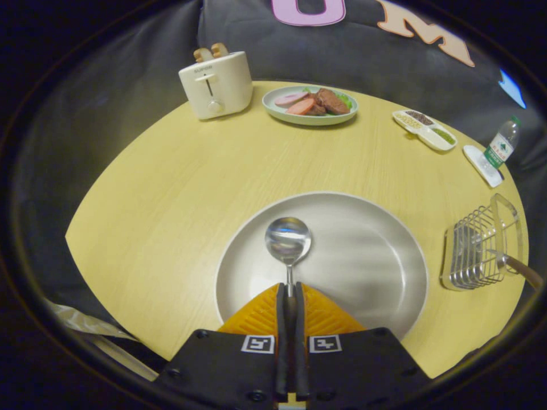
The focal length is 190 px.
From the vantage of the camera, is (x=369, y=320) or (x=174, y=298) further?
(x=174, y=298)

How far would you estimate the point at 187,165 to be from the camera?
0.304 meters

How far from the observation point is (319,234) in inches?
7.60

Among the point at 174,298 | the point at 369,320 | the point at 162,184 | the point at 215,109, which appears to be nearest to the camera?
the point at 369,320

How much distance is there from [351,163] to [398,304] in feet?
0.758

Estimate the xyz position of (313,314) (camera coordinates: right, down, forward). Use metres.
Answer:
(0.022, 0.075, 0.092)

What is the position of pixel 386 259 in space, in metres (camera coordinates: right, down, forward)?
(0.118, 0.067, 0.164)

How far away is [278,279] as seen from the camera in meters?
0.169

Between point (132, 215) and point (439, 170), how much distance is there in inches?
21.93

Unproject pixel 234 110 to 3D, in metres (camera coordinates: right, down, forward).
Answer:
(-0.094, -0.244, 0.367)

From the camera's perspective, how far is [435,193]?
0.213 metres

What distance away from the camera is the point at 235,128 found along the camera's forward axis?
0.344m

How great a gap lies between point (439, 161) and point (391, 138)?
0.114 meters

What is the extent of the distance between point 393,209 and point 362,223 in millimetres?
64

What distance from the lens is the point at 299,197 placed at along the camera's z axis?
0.665 ft

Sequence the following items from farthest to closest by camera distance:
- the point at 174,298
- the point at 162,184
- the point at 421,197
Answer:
the point at 162,184 → the point at 421,197 → the point at 174,298

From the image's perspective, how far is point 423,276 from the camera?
127 mm

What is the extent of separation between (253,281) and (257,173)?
171 millimetres

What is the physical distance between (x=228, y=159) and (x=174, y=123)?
0.291m

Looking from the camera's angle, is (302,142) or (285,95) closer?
(302,142)

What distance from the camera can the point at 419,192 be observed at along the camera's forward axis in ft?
0.718

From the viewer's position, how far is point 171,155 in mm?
332
